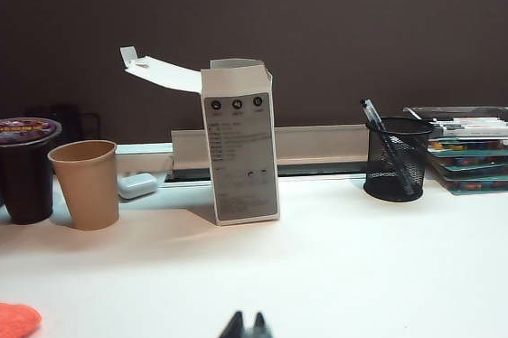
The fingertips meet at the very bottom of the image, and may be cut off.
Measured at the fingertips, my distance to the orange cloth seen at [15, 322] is 12.9 in.
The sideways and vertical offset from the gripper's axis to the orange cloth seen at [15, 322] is 8.3 in left and 7.6 in down.
